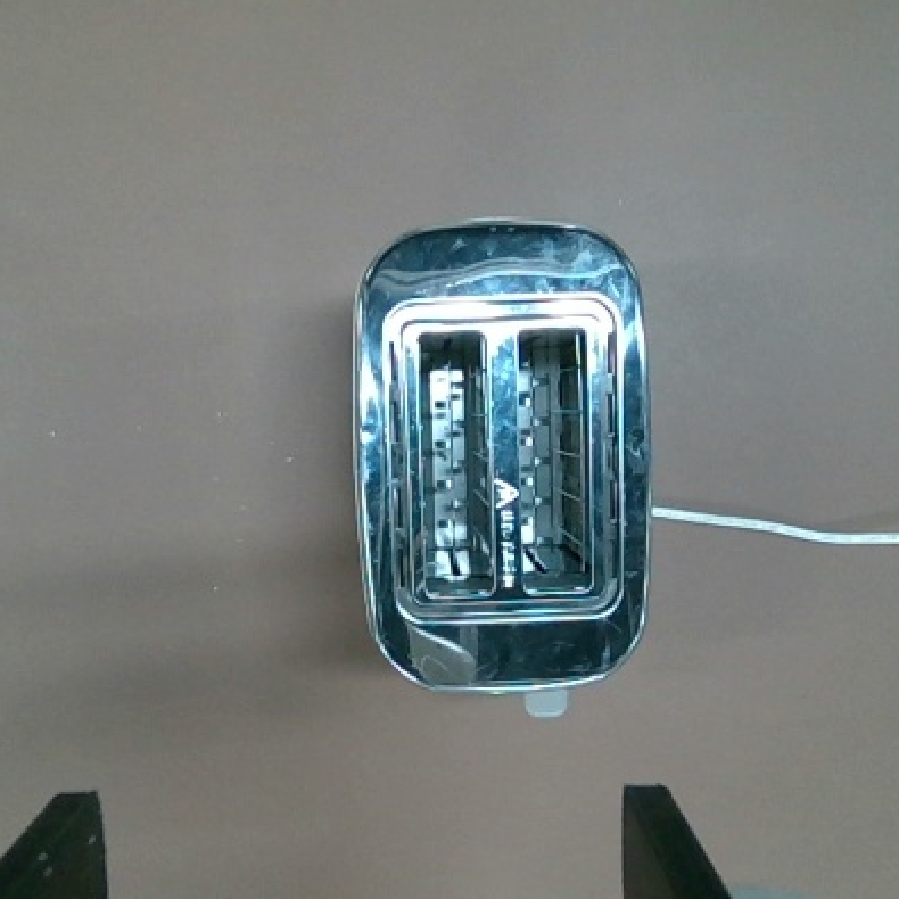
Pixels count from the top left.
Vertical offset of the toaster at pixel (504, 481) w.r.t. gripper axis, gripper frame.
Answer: Up by 26 mm
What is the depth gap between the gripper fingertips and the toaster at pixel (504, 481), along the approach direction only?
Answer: About 303 mm
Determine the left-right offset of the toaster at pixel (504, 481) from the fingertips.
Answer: Right by 57 mm
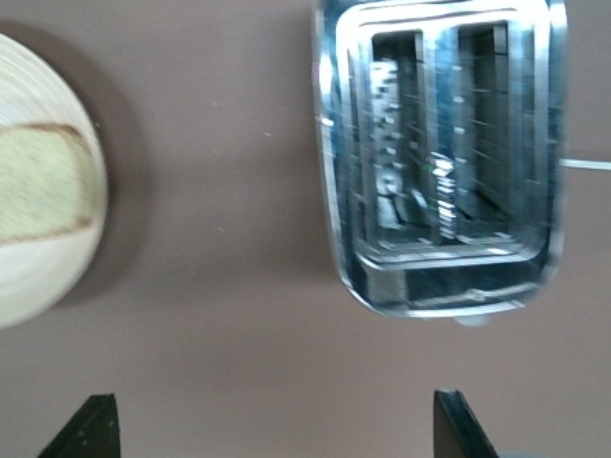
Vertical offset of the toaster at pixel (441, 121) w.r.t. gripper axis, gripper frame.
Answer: Up by 93 mm
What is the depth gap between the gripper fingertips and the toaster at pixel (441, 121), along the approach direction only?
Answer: About 187 mm
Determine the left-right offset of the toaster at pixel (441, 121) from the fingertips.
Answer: Right by 95 mm
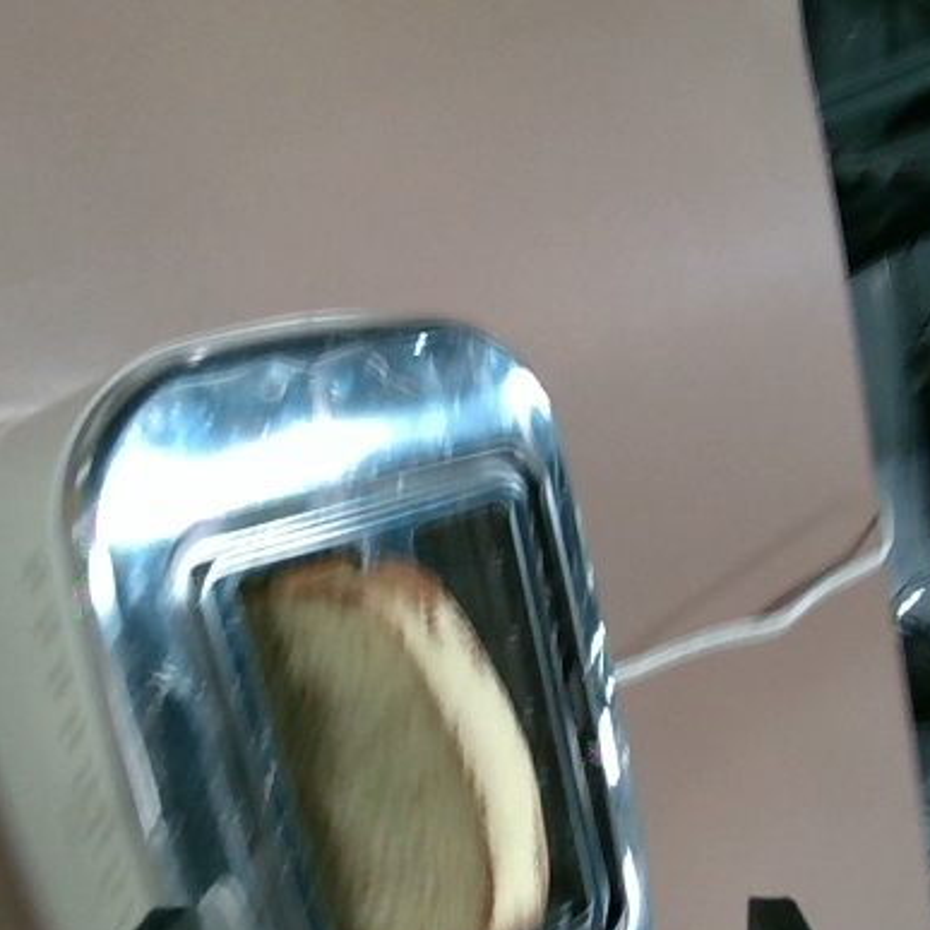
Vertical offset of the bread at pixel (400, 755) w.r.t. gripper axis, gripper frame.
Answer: Up by 9 mm
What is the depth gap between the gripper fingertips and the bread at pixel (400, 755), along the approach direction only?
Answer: About 67 mm
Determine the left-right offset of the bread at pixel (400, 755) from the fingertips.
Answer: Left by 23 mm
